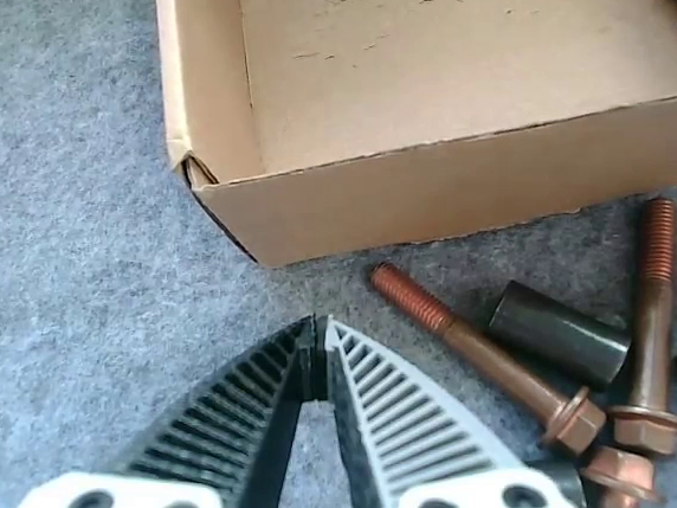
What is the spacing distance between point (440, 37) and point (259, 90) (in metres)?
0.065

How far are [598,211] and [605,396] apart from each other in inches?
2.20

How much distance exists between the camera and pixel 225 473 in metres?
0.083

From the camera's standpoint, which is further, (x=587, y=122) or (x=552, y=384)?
(x=552, y=384)

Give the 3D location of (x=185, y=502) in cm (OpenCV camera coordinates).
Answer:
(-2.1, 3.3, 7.3)

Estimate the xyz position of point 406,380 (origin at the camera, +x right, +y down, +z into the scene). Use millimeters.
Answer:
(13, 24, 104)

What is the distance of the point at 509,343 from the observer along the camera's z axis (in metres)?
0.143

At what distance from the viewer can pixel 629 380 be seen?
13.7 cm

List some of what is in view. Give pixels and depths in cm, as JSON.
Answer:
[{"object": "short sleeve", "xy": [556, 332], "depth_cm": 13.8}]

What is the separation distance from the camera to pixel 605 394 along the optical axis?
0.138 meters

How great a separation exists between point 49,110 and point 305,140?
103 millimetres

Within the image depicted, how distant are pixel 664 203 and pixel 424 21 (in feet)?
0.319

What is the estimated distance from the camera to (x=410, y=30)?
18.6 cm

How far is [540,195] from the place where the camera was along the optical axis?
0.467 feet

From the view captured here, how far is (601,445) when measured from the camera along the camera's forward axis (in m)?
0.130

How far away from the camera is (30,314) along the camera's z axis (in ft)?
0.568

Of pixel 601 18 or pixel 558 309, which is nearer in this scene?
pixel 558 309

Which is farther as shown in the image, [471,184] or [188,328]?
[188,328]
